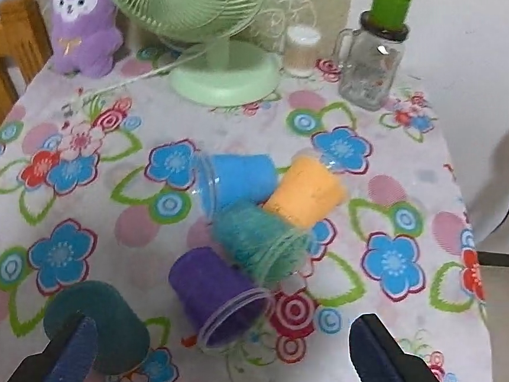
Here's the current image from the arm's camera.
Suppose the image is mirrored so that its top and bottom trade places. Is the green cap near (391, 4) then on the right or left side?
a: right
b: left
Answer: a
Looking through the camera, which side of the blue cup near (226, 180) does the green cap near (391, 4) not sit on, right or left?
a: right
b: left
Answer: b
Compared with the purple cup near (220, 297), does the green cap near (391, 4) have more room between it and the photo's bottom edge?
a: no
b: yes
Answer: b
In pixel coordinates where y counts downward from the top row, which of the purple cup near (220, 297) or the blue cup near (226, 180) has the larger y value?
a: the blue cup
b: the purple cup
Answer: b
